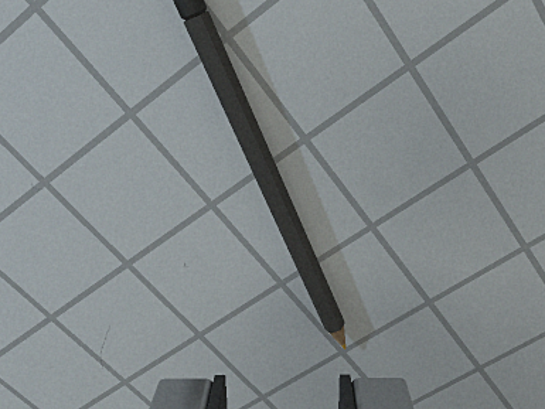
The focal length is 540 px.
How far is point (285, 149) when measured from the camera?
0.171 m

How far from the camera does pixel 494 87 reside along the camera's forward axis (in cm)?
16.0

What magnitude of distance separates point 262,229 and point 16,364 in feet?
0.366

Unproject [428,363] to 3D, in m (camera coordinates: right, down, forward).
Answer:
(0.060, 0.061, 0.204)

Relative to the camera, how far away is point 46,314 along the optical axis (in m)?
0.201

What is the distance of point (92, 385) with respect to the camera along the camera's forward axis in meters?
0.215

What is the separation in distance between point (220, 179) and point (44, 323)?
8.8cm

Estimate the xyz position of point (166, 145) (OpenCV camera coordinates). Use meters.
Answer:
(-0.033, -0.019, 0.172)

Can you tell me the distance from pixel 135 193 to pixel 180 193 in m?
0.015

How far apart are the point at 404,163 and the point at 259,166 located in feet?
0.151

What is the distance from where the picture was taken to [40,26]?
0.520 feet

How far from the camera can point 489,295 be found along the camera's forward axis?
191mm

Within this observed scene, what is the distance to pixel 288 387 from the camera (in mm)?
212

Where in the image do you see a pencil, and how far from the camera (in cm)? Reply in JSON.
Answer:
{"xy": [252, 142], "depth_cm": 16.3}

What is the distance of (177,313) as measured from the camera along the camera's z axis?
7.83 inches
